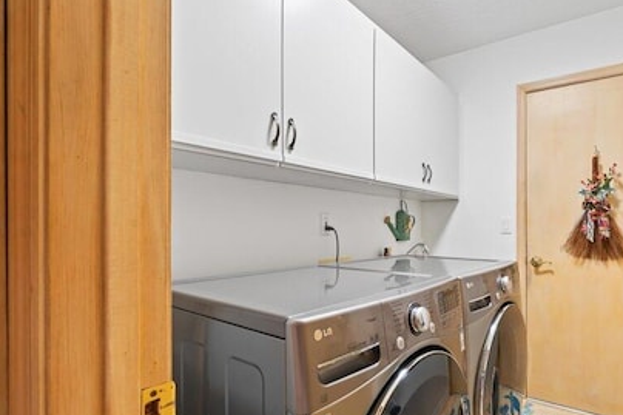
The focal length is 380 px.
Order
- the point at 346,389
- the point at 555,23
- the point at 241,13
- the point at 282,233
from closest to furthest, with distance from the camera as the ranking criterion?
the point at 346,389 < the point at 241,13 < the point at 282,233 < the point at 555,23

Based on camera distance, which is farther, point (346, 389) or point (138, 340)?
point (346, 389)

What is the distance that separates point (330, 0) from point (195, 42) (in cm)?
67

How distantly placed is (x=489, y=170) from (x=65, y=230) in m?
2.52

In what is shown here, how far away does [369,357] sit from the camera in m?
0.83

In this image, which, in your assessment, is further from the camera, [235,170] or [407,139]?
[407,139]

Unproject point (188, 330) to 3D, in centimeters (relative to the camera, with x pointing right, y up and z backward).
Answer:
(-30, -32, -104)

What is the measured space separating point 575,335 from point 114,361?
248 cm

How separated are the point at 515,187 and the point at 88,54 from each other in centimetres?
244

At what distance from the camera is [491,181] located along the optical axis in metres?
2.46

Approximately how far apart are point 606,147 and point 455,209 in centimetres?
101

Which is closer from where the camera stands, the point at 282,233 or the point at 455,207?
the point at 282,233

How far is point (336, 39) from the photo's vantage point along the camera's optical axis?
5.24ft

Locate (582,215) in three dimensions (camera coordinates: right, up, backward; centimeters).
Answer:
(166, -4, -203)

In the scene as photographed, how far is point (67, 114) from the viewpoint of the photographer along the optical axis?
0.50 meters

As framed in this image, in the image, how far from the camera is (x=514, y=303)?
1535 millimetres

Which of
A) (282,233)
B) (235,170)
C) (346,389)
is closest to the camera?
(346,389)

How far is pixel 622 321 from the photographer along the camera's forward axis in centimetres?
185

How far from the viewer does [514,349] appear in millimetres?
1465

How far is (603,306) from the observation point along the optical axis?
192 centimetres

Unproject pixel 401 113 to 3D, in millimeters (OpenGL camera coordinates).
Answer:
(501, 494, -1996)

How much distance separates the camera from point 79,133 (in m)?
0.50

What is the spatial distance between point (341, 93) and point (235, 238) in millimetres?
753
